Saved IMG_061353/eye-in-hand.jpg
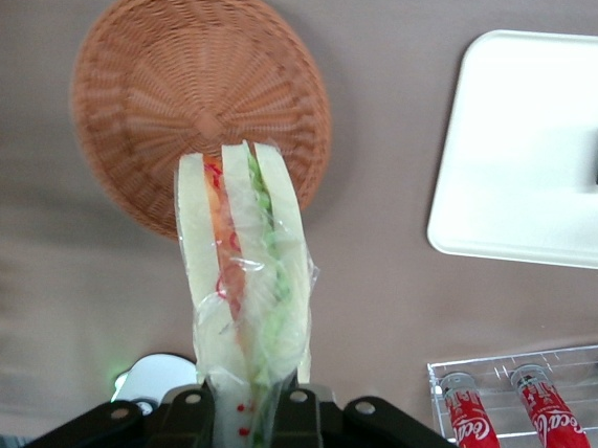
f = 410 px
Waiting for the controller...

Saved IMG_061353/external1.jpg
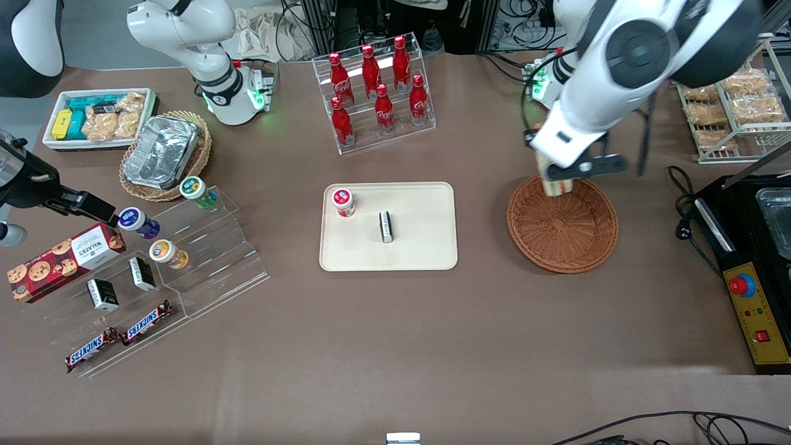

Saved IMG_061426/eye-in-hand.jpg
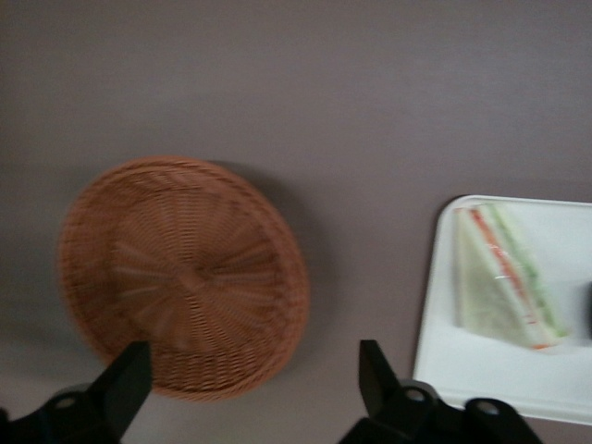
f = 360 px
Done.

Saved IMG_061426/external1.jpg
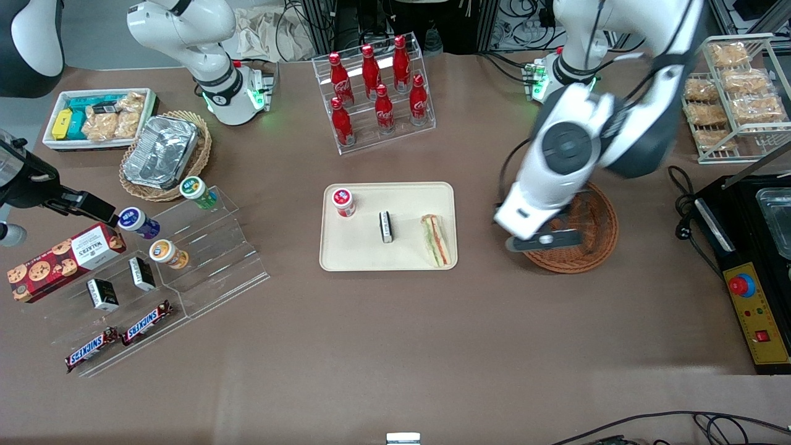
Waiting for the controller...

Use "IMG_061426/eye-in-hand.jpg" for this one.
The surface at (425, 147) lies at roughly 0.38 m from the camera.
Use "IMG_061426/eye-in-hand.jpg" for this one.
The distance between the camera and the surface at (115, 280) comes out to 0.45 m.
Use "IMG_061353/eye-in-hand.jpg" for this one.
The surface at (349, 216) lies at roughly 0.54 m from the camera.
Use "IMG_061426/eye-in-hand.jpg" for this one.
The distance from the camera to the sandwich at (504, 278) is 0.40 m.
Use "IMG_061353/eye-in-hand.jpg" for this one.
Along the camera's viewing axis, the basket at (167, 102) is 0.49 m out.
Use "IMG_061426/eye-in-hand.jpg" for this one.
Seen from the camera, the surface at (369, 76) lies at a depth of 0.37 m.
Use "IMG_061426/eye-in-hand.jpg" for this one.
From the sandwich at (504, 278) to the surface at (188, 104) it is 0.41 m.
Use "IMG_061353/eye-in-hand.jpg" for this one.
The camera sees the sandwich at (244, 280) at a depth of 0.13 m.
